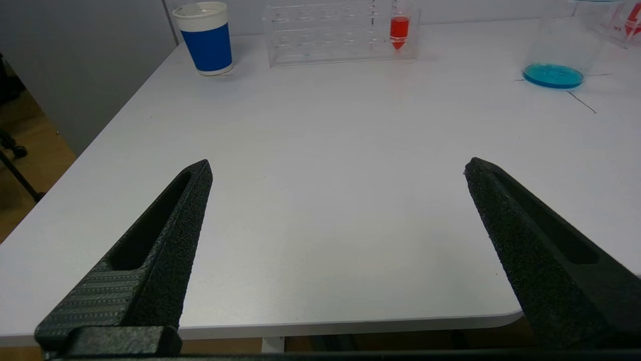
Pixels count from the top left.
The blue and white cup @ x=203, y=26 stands 9 centimetres high.
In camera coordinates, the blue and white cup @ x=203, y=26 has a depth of 46 centimetres.
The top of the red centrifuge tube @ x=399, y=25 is 6 centimetres above the table.
